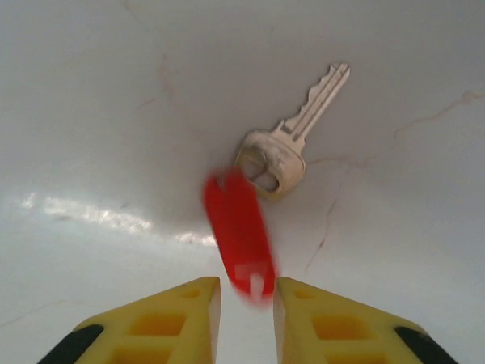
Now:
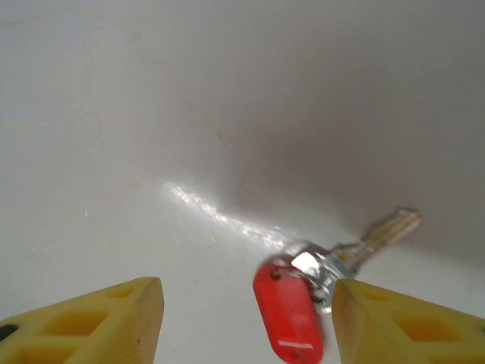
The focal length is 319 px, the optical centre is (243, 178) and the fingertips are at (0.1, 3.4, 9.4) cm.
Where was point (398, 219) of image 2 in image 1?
[332, 73]
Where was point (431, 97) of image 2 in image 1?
out of view
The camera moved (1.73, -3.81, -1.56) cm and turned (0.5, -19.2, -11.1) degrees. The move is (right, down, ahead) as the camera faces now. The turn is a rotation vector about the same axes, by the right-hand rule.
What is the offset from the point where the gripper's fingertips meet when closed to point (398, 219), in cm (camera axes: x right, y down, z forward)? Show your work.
Same point in image 1: (332, 73)
Lens distortion: small
Without the rotation = (332, 73) rotated by (-0.5, 19.2, 11.1) degrees = (487, 91)
Disparity in y = 91 − 219 = -128 px
Pixels from centre = 91 − 178 = -87 px
Depth = (focal length × move down − pixels from centre × move ahead) ÷ disparity = (319 × (-3.81) − (-87) × (-1.56)) ÷ (-128) = (-1215.39 − 135.72) ÷ (-128) = -1351.11 ÷ (-128) = 10.6 cm
Right of the camera = (x − centre x) × depth ÷ focal length = (398 − 243) × 10.6 ÷ 319 = 5.2 cm
Down from the camera = (y − centre y) × depth ÷ focal length = (219 − 178) × 10.6 ÷ 319 = 1.4 cm
From the fingertips = (right, down, depth) − fingertips = (5.2, 1.4, 10.6) − (0.1, 3.4, 9.4) = (5.1, -2.0, 1.2) cm
Would the fingertips close on that exact spot? no
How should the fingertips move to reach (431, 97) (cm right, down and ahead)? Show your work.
Same point in image 1: out of view, so can't triangulate
Depth by eye ≈ 9.2 cm
Right of the camera = (x − centre x) × depth ÷ focal length = (431 − 243) × 9.2 ÷ 319 = 5.4 cm
Down from the camera = (y − centre y) × depth ÷ focal length = (97 − 178) × 9.2 ÷ 319 = -2.3 cm
From the fingertips = (right, down, depth) − fingertips = (5.4, -2.3, 9.2) − (0.1, 3.4, 9.4) = (5.3, -5.7, -0.2) cm
Would the fingertips close on that exact spot? no
